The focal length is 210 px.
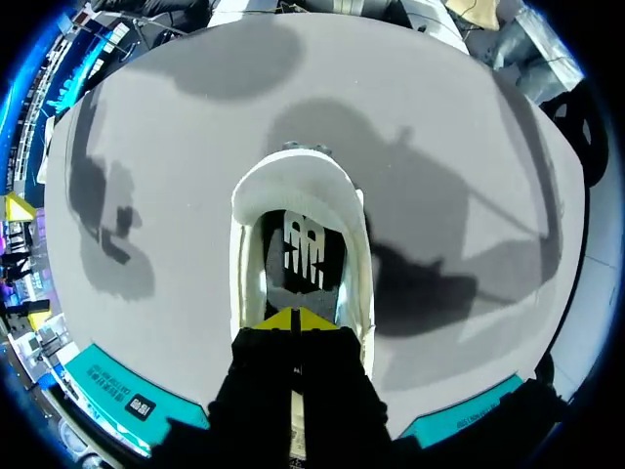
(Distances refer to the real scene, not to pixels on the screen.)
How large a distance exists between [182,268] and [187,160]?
11.7cm

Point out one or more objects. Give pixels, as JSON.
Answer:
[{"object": "grey insole", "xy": [302, 249]}]

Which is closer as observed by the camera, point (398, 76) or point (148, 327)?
point (398, 76)

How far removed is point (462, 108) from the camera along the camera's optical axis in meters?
0.155

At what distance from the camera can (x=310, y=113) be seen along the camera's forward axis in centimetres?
17.0

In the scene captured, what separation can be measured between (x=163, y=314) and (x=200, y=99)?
0.878 ft

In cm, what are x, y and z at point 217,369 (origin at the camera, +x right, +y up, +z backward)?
(-12.2, -18.7, -22.0)

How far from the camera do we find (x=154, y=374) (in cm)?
23.9

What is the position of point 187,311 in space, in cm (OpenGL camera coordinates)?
(-14.2, -9.3, -20.7)

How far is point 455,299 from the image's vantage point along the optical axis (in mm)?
189

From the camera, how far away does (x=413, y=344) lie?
0.657 feet

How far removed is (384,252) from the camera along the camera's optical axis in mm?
185

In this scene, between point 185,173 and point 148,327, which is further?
point 148,327

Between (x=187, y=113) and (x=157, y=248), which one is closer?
(x=187, y=113)

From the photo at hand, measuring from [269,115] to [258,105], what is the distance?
0.059 ft

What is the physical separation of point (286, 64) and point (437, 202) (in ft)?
0.685

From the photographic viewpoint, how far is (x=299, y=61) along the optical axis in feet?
0.524

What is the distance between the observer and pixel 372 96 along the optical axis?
0.534 ft
